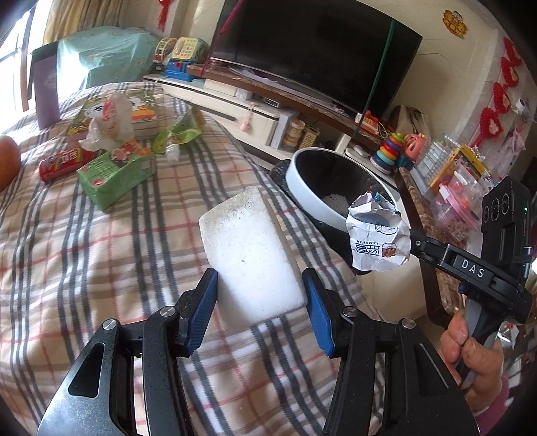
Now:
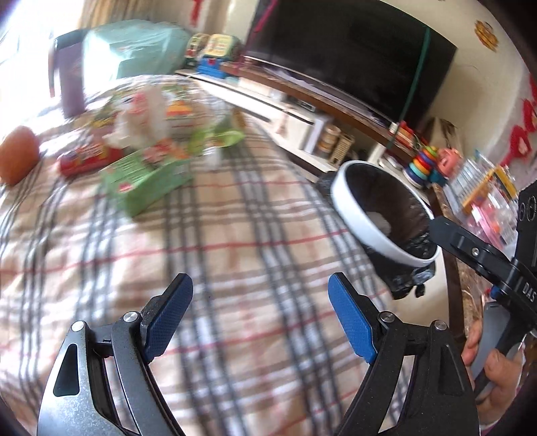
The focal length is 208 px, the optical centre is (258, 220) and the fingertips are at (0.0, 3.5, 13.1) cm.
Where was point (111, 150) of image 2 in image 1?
[85, 153]
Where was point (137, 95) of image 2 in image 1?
[106, 102]
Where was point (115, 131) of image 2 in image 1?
[87, 137]
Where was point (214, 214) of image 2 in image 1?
[175, 200]
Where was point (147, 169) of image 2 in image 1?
[116, 166]
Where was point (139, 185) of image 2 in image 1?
[110, 180]
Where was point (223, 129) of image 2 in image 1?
[183, 128]
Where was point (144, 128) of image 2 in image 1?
[113, 132]
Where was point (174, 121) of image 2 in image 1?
[139, 124]
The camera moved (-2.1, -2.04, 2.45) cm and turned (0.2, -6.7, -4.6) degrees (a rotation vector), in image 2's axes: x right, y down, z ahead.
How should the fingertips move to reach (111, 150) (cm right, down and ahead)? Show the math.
In image 1: (85, 153)
Lens distortion: too large to triangulate
Estimated depth ≈ 19.3 cm
Right of the camera ≈ -17.6 cm
Down from the camera ≈ -8.5 cm
From the fingertips = (right, down, depth) - fingertips = (-17.6, -8.5, 19.3) - (0.0, 3.5, 13.1) = (-17.6, -12.0, 6.2) cm
Between the fingers? no
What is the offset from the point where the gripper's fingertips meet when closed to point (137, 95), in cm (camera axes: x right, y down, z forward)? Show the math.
In image 1: (106, 102)
Lens distortion: too large to triangulate
Estimated depth ≈ 16.9 cm
Right of the camera ≈ -13.4 cm
Down from the camera ≈ -13.9 cm
From the fingertips = (right, down, depth) - fingertips = (-13.4, -13.9, 16.9) - (0.0, 3.5, 13.1) = (-13.4, -17.4, 3.8) cm
Between the fingers? no
